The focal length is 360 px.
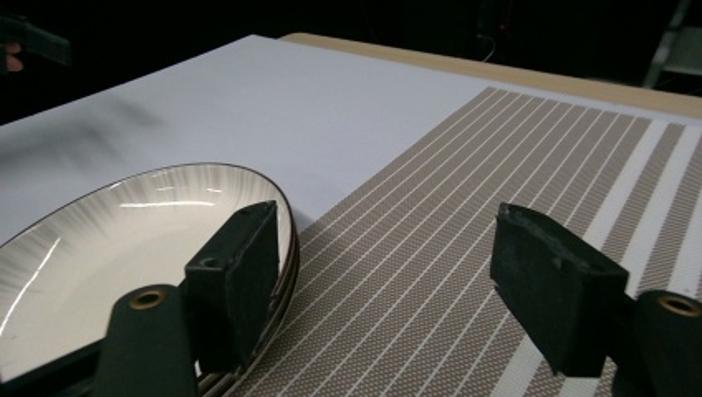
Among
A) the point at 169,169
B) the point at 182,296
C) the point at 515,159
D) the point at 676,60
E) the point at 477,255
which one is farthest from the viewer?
the point at 676,60

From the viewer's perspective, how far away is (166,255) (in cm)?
23.8

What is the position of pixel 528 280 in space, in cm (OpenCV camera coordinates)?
(4.1, 1.9, 8.2)

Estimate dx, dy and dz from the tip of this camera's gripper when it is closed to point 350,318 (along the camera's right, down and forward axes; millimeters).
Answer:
(-9, 61, 89)

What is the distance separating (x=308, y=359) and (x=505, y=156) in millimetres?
222

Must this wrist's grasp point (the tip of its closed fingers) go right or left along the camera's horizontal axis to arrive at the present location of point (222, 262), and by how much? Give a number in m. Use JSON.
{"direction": "left", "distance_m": 0.032}

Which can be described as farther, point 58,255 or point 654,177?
point 654,177

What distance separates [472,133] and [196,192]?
241mm

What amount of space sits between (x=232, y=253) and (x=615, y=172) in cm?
29.7

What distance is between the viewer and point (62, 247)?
22.8cm

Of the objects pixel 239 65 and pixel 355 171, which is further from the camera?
pixel 239 65

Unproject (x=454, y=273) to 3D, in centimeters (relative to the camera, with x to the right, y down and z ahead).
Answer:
(6.2, 4.5, 21.5)

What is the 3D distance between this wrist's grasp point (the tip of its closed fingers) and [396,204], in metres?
0.16

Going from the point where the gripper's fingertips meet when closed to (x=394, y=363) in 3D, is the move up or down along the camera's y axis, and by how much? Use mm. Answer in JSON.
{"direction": "down", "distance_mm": 76}

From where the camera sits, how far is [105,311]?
207 mm

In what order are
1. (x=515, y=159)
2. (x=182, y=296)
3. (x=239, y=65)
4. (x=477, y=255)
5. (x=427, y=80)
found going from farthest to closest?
(x=239, y=65) > (x=427, y=80) > (x=515, y=159) > (x=477, y=255) > (x=182, y=296)

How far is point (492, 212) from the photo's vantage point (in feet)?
0.82

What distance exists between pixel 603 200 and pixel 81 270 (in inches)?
13.76

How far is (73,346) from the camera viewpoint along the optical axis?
0.624 feet

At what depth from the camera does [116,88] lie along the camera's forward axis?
54.4 cm

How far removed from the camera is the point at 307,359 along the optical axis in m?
0.19

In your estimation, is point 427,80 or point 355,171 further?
point 427,80

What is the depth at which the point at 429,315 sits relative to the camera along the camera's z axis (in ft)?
0.65

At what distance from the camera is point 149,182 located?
0.25 metres

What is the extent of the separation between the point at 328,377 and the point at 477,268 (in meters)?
0.11

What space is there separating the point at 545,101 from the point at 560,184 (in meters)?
0.14

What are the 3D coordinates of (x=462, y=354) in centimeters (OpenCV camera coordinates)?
(5.6, 7.8, 17.8)
